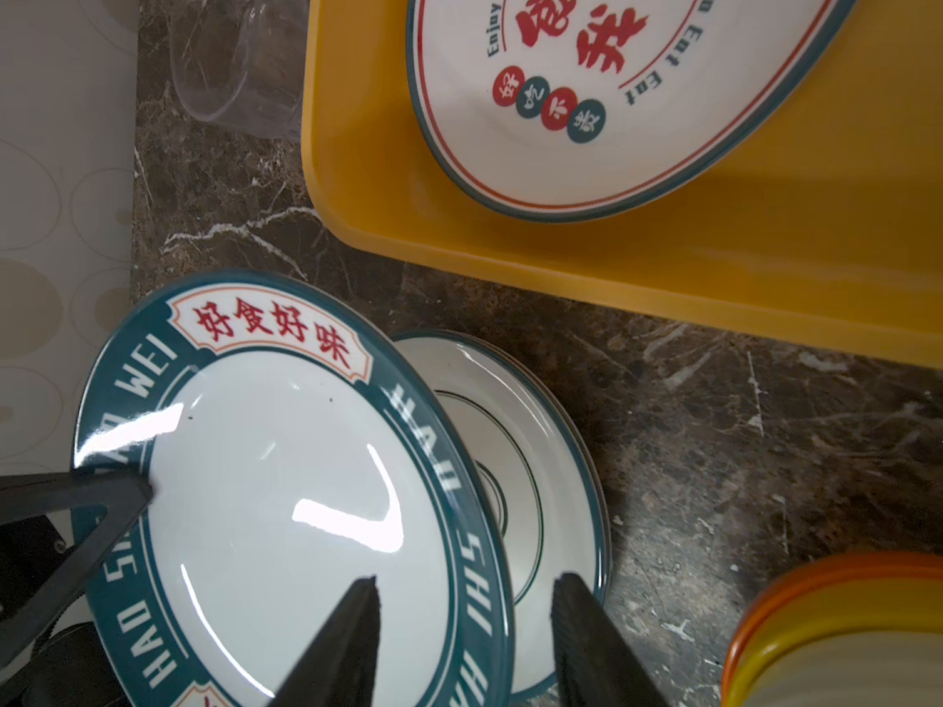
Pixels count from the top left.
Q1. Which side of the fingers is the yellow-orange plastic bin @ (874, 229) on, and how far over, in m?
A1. right: 0.153 metres

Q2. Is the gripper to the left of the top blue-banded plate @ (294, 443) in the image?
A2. nope

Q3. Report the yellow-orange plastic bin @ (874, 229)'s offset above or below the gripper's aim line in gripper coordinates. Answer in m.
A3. up: 0.058 metres

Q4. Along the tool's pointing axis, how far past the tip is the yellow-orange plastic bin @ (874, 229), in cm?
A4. about 9.6 centimetres

